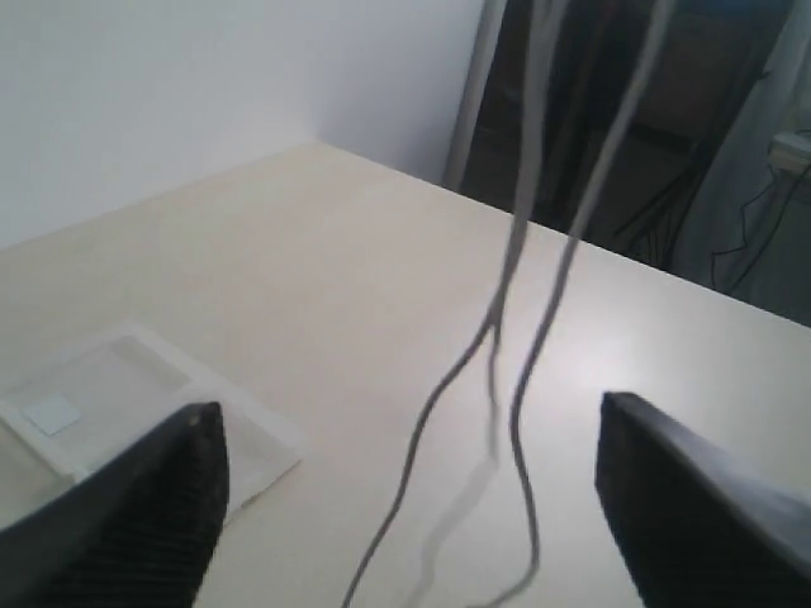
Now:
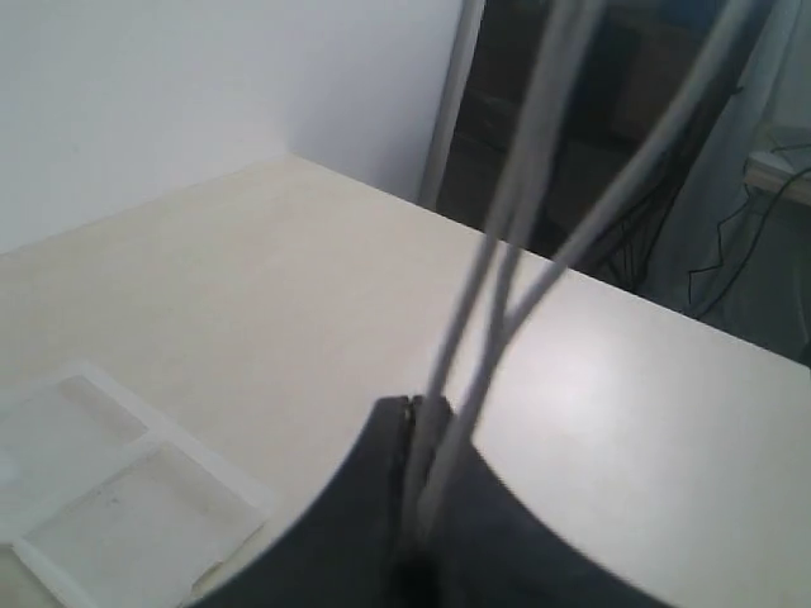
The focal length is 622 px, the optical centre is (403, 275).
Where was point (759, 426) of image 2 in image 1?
[774, 387]
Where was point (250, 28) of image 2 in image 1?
[279, 17]
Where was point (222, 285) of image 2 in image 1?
[256, 257]
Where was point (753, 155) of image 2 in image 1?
[777, 137]
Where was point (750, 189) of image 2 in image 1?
[775, 170]
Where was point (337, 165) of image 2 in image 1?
[363, 151]
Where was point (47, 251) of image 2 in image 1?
[96, 227]
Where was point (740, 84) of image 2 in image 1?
[767, 69]
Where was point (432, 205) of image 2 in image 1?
[456, 192]
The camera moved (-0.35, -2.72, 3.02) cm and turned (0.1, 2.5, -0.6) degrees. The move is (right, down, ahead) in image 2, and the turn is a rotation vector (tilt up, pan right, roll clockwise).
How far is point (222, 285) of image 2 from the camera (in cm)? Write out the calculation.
In image 1: (256, 257)
Lens distortion: small
With the camera's turn undone = (256, 257) rotated by (-0.1, -2.5, 0.6) degrees = (227, 256)
Disparity in y = 256 - 285 = -29 px
Pixels from centre = 256 - 275 = -19 px
Depth = (focal length · move down - pixels from centre · move ahead) / disparity = (622 · (-2.72) - (-19) · 3.02) / (-29) = (-1691.84 - (-57.38)) / (-29) = -1634.46 / (-29) = 56.4 cm
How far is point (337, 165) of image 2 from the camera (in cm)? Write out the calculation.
In image 1: (363, 151)
Lens distortion: small
With the camera's turn undone = (363, 151) rotated by (-0.1, -2.5, 0.6) degrees = (337, 151)
Disparity in y = 151 - 165 = -14 px
Pixels from centre = 151 - 275 = -124 px
Depth = (focal length · move down - pixels from centre · move ahead) / disparity = (622 · (-2.72) - (-124) · 3.02) / (-14) = (-1691.84 - (-374.48)) / (-14) = -1317.36 / (-14) = 94.1 cm
